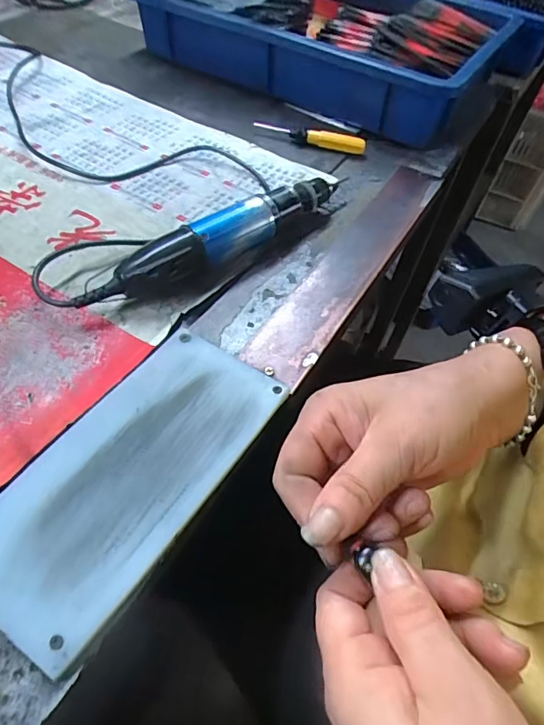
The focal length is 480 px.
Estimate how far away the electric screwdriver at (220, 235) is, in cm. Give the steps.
Edges: (77, 307), (328, 183)
True span across the line of sight ≈ 22.8 cm
Apparent span = √((328 - 77)² + (307 - 183)²) = 280 px
Distance = focal length × true span / apparent span = 480 × 22.8 / 280 = 39.1 cm
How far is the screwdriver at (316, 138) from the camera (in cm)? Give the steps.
Edges: (254, 126), (366, 145)
True span across the line of sight ≈ 12.6 cm
Apparent span = √((366 - 254)² + (145 - 126)²) = 114 px
Distance = focal length × true span / apparent span = 480 × 12.6 / 114 = 53.1 cm
